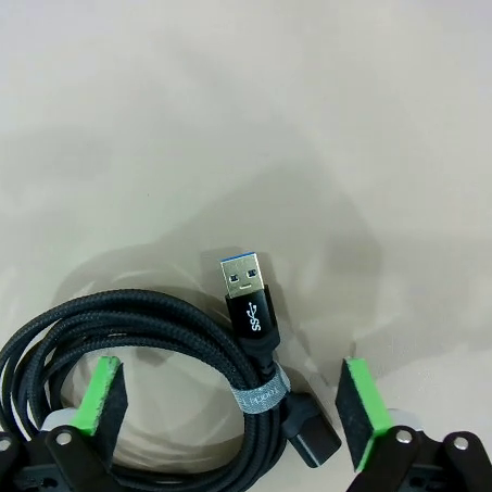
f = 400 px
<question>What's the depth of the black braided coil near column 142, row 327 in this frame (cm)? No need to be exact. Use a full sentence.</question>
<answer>From where the picture was taken, the black braided coil near column 142, row 327 is about 13 centimetres away.</answer>
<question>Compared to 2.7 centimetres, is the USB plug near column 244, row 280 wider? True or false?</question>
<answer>False.</answer>
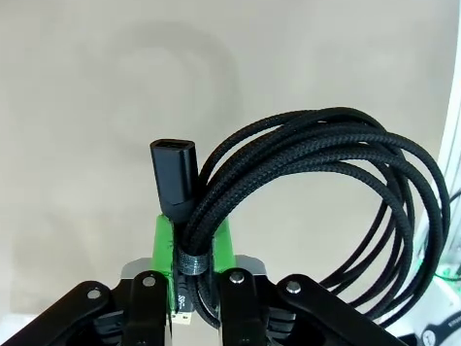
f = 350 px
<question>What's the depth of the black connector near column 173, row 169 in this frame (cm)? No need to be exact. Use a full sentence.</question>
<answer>From where the picture was taken, the black connector near column 173, row 169 is about 13 centimetres away.</answer>
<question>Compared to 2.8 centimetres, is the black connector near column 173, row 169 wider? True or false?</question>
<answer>False.</answer>
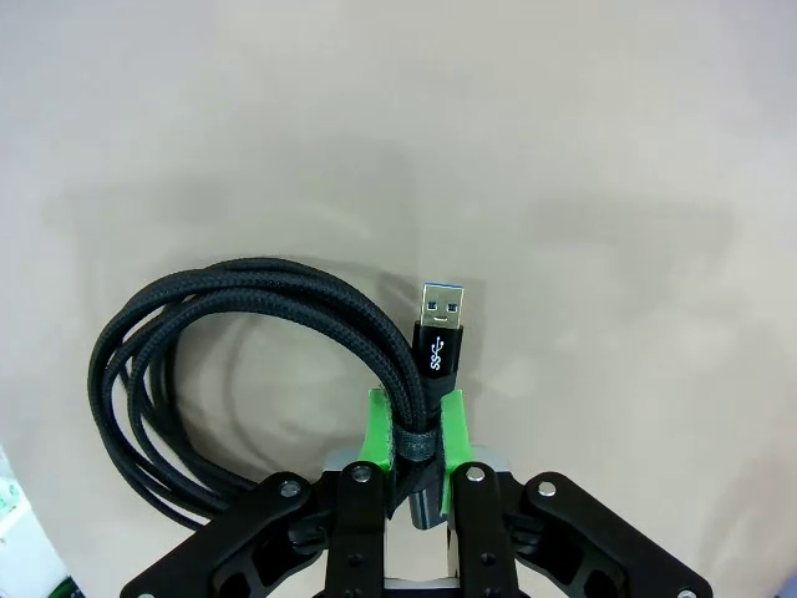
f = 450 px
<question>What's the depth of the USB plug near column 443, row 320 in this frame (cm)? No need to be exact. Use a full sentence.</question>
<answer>From where the picture was taken, the USB plug near column 443, row 320 is about 13 centimetres away.</answer>
